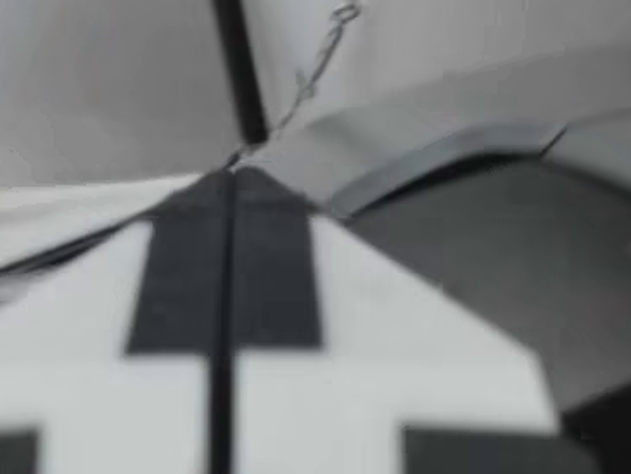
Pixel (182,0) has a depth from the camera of 802 mm.
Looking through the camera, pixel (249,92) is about 817 mm away.
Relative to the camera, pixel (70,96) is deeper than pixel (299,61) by 115 mm.
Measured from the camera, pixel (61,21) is 814 mm away.
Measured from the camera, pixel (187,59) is 834 mm away.
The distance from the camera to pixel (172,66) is 838 mm.
